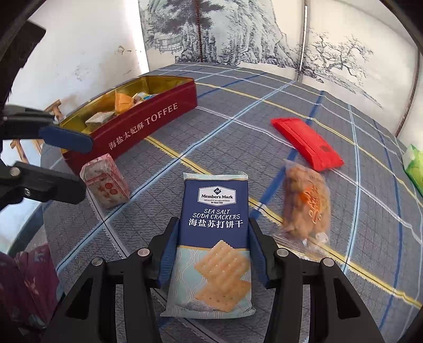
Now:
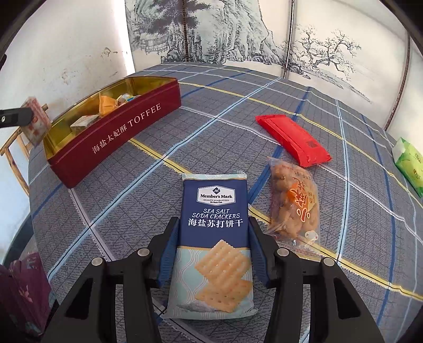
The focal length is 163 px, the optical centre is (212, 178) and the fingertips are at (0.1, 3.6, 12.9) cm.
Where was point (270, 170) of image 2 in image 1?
[285, 172]
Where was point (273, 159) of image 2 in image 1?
[288, 162]
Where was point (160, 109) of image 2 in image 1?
[177, 108]
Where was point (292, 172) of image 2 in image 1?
[306, 175]
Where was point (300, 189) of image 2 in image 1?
[313, 192]
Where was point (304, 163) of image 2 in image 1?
[317, 167]
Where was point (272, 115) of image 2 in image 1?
[287, 119]
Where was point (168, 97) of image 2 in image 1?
[184, 97]
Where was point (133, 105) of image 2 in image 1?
[150, 104]
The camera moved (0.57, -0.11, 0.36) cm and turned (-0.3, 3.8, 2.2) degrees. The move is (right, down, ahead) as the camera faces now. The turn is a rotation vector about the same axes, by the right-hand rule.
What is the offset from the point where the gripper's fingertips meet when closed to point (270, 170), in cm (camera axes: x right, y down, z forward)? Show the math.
In image 1: (285, 172)
Lens distortion: small
Without the rotation = (285, 172) rotated by (0.3, -3.8, -2.2) degrees = (272, 169)
Disparity in x = 272 - 270 = 2 px, too small to triangulate
Depth ~ 15.6 cm
Right of the camera ~ 5.9 cm
Down from the camera ~ -0.9 cm
Offset = (right, down, depth) - fingertips = (5.9, -0.9, 15.6) - (0.1, 3.6, 12.9) = (5.8, -4.5, 2.7) cm
Between the fingers? no
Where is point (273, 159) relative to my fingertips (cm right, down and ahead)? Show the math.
In image 1: (288, 162)
Lens distortion: small
Without the rotation = (288, 162) rotated by (0.3, -3.8, -2.2) degrees = (275, 159)
Disparity in x = 275 - 273 = 2 px, too small to triangulate
Depth ~ 15.8 cm
Right of the camera ~ 6.3 cm
Down from the camera ~ -2.0 cm
Offset = (right, down, depth) - fingertips = (6.3, -2.0, 15.8) - (0.1, 3.6, 12.9) = (6.2, -5.6, 2.9) cm
Between the fingers? no
